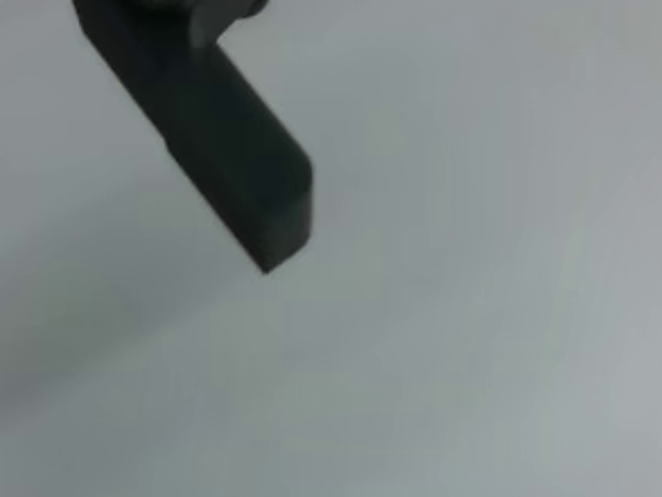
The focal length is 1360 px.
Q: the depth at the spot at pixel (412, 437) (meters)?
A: about 0.269 meters
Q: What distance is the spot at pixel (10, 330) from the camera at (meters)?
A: about 0.282 meters
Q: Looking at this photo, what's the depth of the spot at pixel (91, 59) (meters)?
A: about 0.303 meters
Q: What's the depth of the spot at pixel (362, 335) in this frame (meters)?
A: about 0.277 meters
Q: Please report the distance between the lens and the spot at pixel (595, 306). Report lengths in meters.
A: about 0.276 meters
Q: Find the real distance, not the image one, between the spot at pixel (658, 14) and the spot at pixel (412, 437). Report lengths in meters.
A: about 0.106 meters
